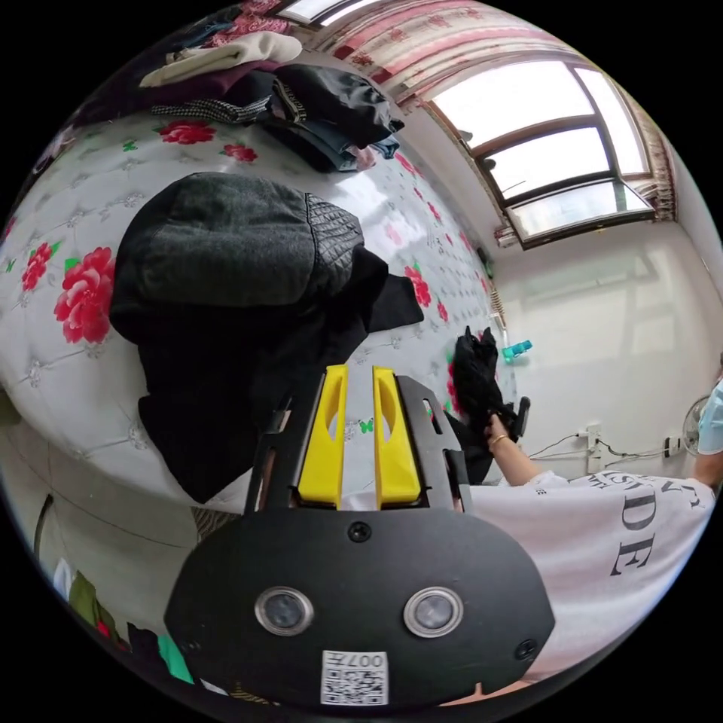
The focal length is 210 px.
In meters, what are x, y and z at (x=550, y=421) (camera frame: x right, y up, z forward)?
(1.198, -0.348, 1.013)

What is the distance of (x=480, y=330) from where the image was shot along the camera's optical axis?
98.2 centimetres

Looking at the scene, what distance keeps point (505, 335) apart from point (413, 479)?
5.713 ft

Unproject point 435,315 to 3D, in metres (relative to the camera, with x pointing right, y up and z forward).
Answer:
(0.224, 0.161, 0.629)

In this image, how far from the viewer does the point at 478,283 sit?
1223mm

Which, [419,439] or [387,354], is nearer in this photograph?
[419,439]

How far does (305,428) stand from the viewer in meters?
0.08

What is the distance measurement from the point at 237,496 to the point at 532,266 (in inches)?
87.37

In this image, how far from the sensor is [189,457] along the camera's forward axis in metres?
0.15

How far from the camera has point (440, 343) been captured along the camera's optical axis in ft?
2.02

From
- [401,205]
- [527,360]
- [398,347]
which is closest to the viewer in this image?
[398,347]

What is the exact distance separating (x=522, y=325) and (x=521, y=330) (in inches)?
1.59

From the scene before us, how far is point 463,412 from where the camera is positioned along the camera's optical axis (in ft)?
2.11

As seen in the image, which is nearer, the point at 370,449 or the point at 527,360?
the point at 370,449

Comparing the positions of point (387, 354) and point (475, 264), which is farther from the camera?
point (475, 264)

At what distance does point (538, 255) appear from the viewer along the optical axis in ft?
4.32

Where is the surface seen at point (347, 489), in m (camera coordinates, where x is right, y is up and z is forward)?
(-0.025, -0.192, 0.299)

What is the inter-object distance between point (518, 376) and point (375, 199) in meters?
1.44

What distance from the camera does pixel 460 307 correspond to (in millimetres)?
826

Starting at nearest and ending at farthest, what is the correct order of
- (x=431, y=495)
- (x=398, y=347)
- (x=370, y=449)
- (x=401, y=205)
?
(x=431, y=495), (x=370, y=449), (x=398, y=347), (x=401, y=205)

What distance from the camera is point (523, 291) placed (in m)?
1.41

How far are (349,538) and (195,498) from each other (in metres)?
0.23

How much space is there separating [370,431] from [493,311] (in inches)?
59.13
